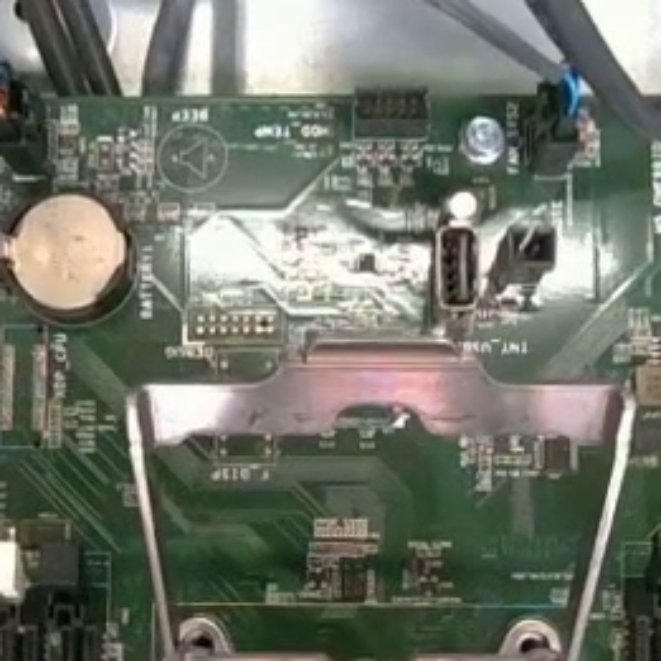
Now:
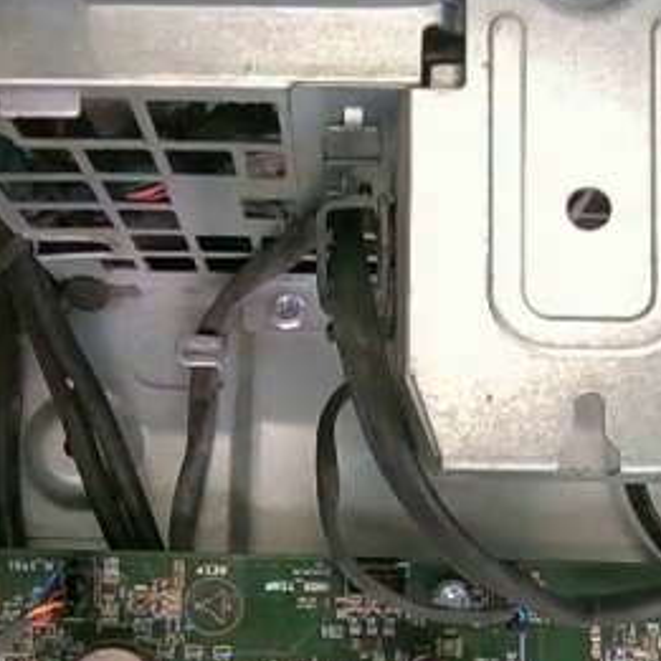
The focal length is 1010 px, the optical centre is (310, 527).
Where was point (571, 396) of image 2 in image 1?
out of view
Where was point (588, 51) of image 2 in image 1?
out of view
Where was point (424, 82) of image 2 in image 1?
out of view
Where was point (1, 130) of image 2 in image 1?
out of view
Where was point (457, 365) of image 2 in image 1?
out of view
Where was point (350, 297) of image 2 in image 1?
out of view
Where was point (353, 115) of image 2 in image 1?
out of view
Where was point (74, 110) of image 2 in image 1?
out of view
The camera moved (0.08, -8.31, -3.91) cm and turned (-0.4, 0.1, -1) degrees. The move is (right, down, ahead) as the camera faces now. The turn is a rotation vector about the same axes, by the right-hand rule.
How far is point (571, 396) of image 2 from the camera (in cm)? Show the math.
Same point in image 1: out of view, so can't triangulate
Estimated depth ≈ 13.3 cm
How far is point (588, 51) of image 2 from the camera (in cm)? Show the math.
Same point in image 1: out of view, so can't triangulate
Estimated depth ≈ 13.6 cm
